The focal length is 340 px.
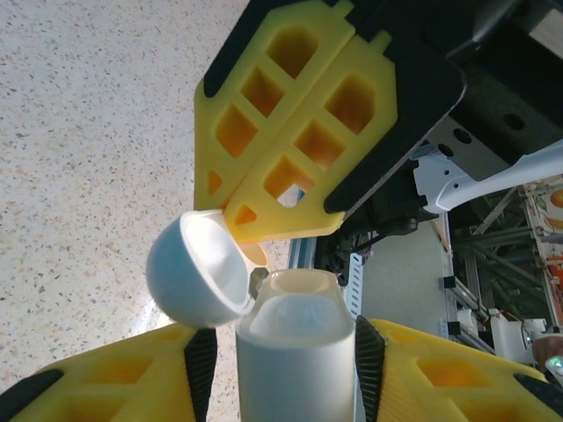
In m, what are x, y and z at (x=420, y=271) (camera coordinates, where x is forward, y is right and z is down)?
(0.744, 0.304, 0.132)

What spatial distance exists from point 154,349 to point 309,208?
45 millimetres

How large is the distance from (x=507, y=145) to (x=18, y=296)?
27.6 centimetres

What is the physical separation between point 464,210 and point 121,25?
12.426ft

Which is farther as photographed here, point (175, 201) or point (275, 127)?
point (175, 201)

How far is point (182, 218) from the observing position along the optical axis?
6.4 centimetres

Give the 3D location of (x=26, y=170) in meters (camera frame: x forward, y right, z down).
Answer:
(0.240, -0.180, -0.029)

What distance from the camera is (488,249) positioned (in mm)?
3490

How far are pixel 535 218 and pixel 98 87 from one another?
3.808m

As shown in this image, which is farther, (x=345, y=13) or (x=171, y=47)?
(x=171, y=47)

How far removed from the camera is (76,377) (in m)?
0.062

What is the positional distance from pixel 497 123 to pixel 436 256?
32.56 inches

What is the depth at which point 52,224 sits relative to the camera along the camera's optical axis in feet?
0.799

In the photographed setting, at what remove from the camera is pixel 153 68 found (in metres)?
0.345

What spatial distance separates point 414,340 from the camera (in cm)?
7.4

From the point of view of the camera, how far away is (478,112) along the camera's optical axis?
0.101 meters

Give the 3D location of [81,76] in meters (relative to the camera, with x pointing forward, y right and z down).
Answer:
(0.286, -0.169, -0.113)

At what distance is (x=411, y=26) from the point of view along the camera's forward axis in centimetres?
6.8

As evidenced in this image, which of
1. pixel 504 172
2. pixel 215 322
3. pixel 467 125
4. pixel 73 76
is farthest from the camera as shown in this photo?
pixel 504 172

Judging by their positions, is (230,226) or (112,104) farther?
(112,104)

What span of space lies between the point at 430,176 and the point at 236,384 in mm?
309

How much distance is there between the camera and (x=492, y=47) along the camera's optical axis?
8.6cm

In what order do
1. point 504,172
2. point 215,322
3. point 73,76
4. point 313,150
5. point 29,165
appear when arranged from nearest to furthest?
point 215,322 → point 313,150 → point 29,165 → point 73,76 → point 504,172
